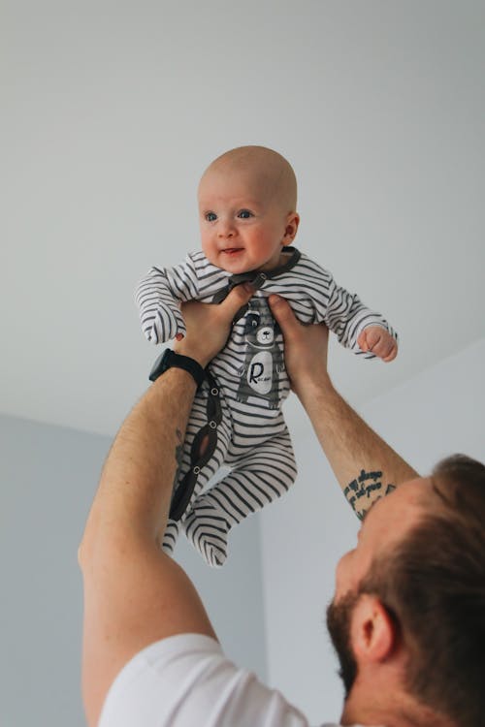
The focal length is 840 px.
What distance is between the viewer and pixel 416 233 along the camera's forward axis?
93.5 inches

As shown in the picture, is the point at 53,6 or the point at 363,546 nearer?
the point at 363,546

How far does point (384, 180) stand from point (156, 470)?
1.50 meters

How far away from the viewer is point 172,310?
1.04 m

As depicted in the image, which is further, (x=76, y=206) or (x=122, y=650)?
(x=76, y=206)

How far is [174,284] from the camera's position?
1.11m

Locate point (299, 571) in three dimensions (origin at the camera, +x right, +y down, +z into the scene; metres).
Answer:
(0.23, 0.86, 3.46)

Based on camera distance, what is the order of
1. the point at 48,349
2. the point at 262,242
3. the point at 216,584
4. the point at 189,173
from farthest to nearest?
the point at 216,584 → the point at 48,349 → the point at 189,173 → the point at 262,242

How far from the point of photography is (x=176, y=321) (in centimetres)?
103

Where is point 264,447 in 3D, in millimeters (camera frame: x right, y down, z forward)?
(29, 112, 1123)

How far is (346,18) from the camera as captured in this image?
1733mm

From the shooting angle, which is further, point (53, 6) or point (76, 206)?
point (76, 206)

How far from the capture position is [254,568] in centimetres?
369

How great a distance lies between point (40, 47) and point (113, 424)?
6.49ft

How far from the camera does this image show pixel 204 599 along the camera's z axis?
136 inches

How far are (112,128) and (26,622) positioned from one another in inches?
75.6

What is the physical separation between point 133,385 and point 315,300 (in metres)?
2.19

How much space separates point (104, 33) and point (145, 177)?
0.45 metres

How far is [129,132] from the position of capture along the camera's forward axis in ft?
6.61

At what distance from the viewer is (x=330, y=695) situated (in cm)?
308

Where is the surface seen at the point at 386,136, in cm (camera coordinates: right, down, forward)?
(35, -55, 203)

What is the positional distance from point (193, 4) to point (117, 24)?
167mm

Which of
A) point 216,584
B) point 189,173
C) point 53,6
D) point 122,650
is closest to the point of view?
point 122,650
